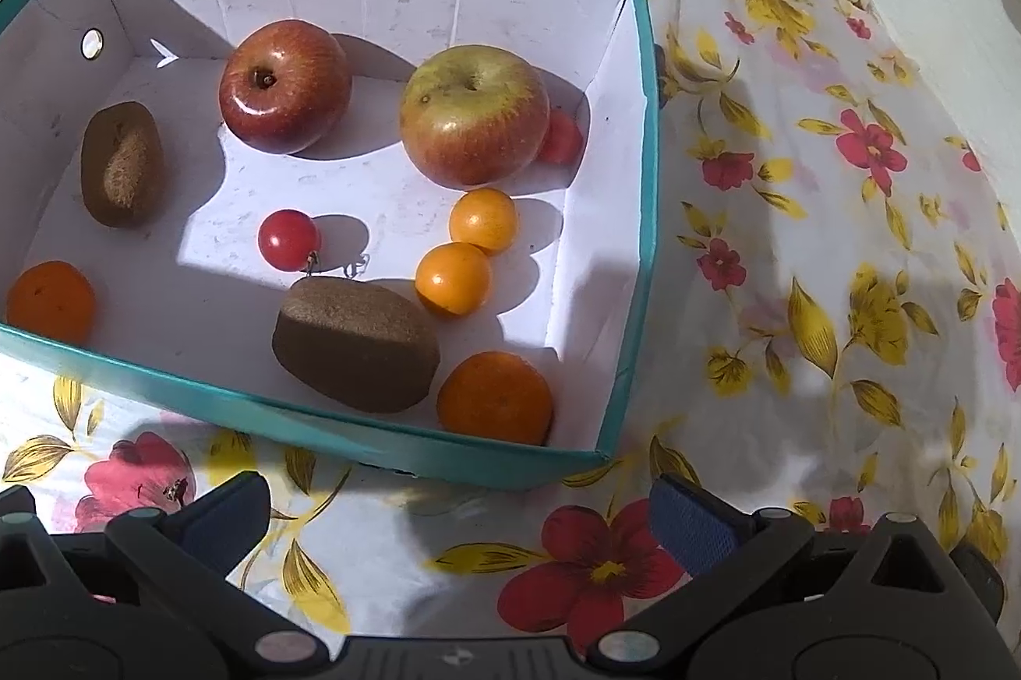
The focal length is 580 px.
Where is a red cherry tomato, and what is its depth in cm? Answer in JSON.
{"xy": [289, 237], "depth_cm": 24.2}
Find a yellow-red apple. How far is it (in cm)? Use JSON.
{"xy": [472, 113], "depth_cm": 22.9}
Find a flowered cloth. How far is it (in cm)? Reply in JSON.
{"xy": [839, 297], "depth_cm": 28.6}
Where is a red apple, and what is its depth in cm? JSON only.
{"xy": [284, 84], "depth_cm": 23.7}
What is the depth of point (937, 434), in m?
0.266
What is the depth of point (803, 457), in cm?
25.4
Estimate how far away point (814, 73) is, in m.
0.347
